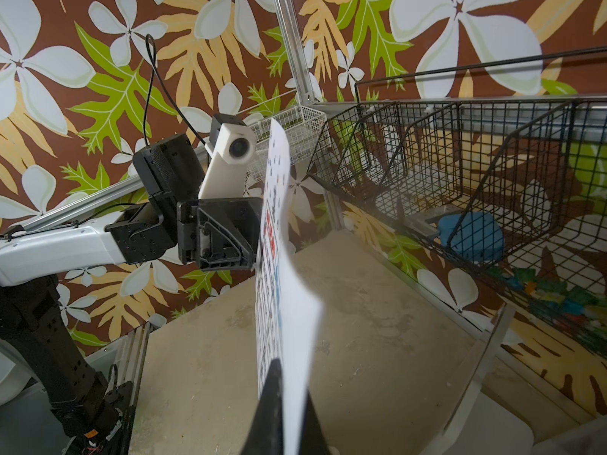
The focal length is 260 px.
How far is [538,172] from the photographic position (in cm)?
32.6

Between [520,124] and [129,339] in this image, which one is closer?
[520,124]

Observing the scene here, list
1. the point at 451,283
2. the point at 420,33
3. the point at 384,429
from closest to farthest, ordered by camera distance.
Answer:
the point at 420,33 < the point at 384,429 < the point at 451,283

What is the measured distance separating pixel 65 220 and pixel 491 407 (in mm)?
953

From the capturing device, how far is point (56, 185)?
580 millimetres

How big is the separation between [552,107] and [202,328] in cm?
79.8

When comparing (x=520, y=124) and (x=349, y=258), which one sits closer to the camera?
(x=520, y=124)

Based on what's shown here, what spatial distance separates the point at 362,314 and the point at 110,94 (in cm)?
77.2

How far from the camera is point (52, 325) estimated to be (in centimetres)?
40.5

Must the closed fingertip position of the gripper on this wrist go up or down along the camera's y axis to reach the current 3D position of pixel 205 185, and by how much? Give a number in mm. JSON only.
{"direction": "up", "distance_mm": 93}

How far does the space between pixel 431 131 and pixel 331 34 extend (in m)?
0.31

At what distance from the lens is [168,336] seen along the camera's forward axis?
29.00 inches

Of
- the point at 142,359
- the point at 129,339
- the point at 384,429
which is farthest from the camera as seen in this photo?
the point at 129,339

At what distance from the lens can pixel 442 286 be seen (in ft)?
1.95

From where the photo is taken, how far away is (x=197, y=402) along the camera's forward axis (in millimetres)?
548

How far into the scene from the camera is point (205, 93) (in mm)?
651

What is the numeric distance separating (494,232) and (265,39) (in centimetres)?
67.5

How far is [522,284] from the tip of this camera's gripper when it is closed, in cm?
25.8

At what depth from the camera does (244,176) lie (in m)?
0.28

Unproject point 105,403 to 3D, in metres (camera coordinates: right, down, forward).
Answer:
(-0.439, 0.364, 0.529)

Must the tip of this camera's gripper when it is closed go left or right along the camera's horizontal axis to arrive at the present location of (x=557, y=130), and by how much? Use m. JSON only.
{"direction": "right", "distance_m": 0.246}

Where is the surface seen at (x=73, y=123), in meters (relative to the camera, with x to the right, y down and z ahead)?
(-0.544, -0.228, 0.555)

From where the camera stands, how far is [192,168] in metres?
0.31

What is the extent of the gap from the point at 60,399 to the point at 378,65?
2.702 ft

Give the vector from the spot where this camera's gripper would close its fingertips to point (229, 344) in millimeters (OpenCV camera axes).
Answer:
(-187, 234, 554)

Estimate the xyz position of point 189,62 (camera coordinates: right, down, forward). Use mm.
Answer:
(-286, -385, 614)

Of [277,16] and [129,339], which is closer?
[277,16]
